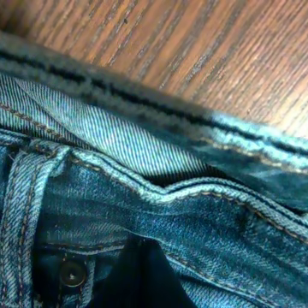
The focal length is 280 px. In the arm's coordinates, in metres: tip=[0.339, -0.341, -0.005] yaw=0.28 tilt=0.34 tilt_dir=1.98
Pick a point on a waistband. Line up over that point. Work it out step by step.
Waistband: at (152, 192)
Going straight down, the gripper lands at: (141, 249)
Gap right in the image ~ 0.004 m
Gap up in the image ~ 0.022 m
Image right, in the arm's axes = (cos(yaw), sin(yaw)) = (cos(0.28), sin(0.28)) = (0.961, 0.276)
Image up, in the arm's axes = (-sin(yaw), cos(yaw)) = (-0.276, 0.961)
Move = gap right * image right + gap up * image up = 0.004 * (0.961, 0.276) + 0.022 * (-0.276, 0.961) = (-0.002, 0.022) m
New position = tip + move = (0.339, -0.341) + (-0.002, 0.022) = (0.337, -0.319) m
Length of the move = sqrt((-0.002)**2 + 0.022**2) = 0.022 m
Lined up to begin with (within 0.02 m)? 0.022 >= 0.02, so no
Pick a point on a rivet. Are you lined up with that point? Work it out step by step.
Rivet: at (73, 274)
Going straight down, the gripper lands at: (141, 249)
Gap right in the image ~ -0.025 m
Gap up in the image ~ -0.011 m
Image right, in the arm's axes = (cos(yaw), sin(yaw)) = (cos(0.28), sin(0.28)) = (0.961, 0.276)
Image up, in the arm's axes = (-sin(yaw), cos(yaw)) = (-0.276, 0.961)
Move = gap right * image right + gap up * image up = -0.025 * (0.961, 0.276) + (-0.011) * (-0.276, 0.961) = (-0.021, -0.017) m
New position = tip + move = (0.339, -0.341) + (-0.021, -0.017) = (0.318, -0.358) m
Length of the move = sqrt((-0.021)**2 + (-0.017)**2) = 0.027 m
Lined up (within 0.02 m)? 0.027 >= 0.02, so no
